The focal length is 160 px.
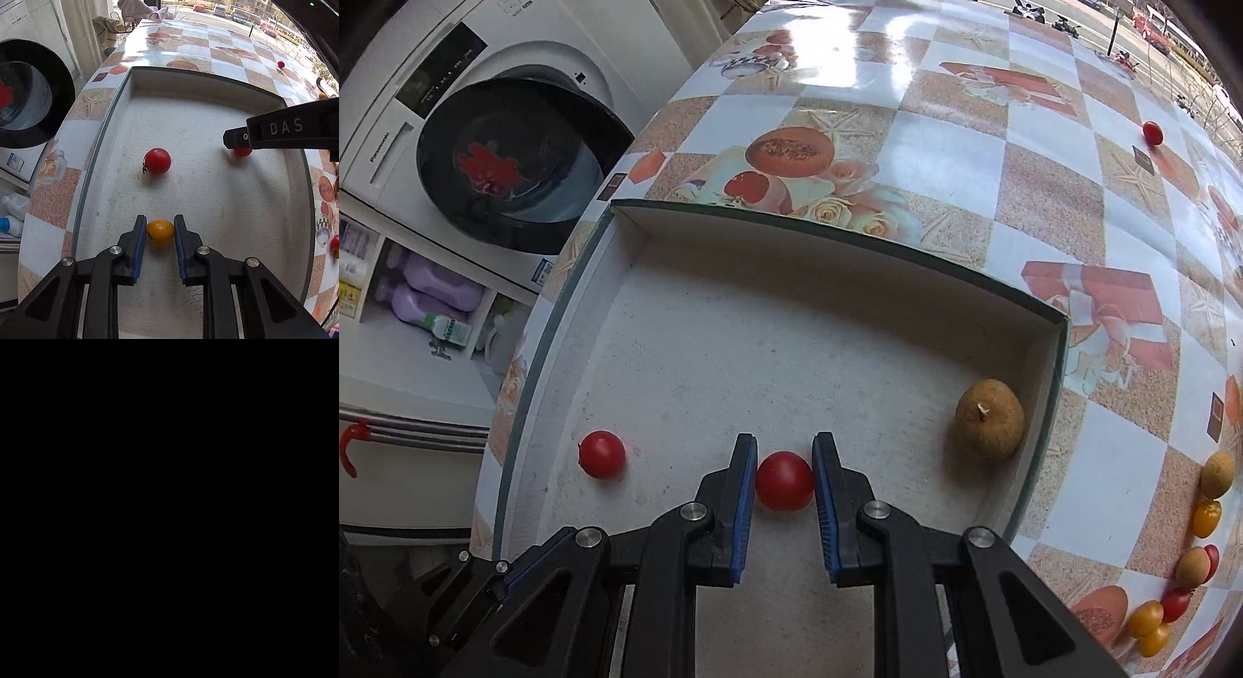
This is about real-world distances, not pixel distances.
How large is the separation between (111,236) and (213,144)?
0.438 ft

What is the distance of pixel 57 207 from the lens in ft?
0.430

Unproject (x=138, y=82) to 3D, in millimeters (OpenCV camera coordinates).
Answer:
(-39, -113, 183)

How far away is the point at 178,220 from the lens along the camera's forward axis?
4.39 inches

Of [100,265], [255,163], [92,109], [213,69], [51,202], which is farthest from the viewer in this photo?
[213,69]

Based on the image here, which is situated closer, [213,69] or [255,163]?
[255,163]

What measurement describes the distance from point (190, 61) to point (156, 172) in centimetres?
22.4

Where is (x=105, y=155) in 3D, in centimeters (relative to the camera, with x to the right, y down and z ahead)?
(-5.8, -1.4, 13.8)

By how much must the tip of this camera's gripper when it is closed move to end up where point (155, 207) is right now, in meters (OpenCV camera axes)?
(-0.004, -0.009, 0.007)

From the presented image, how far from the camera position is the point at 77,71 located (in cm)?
101.7

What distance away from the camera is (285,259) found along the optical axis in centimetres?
11.9

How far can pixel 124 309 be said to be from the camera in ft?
0.316

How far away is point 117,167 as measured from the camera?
0.489 ft

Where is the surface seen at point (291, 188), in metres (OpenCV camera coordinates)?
(0.145, 0.019, 0.149)

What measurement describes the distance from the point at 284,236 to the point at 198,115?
169 millimetres

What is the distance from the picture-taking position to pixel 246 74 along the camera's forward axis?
237 millimetres

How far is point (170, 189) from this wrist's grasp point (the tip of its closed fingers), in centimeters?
3.0

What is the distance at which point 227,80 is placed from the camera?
0.566ft

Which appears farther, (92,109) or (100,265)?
(92,109)

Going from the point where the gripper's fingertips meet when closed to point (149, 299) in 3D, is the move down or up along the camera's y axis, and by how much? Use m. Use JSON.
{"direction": "down", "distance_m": 0.067}

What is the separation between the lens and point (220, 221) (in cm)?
13.3

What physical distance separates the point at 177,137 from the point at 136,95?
0.084 metres

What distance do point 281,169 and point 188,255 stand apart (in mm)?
157

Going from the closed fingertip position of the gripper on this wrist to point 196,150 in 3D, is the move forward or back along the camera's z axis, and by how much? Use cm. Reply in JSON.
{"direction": "forward", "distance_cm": 3.1}

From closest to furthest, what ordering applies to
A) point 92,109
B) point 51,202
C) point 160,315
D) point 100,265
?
point 100,265, point 160,315, point 51,202, point 92,109

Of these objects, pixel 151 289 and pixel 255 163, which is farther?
pixel 255 163

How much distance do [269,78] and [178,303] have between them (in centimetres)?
38.6
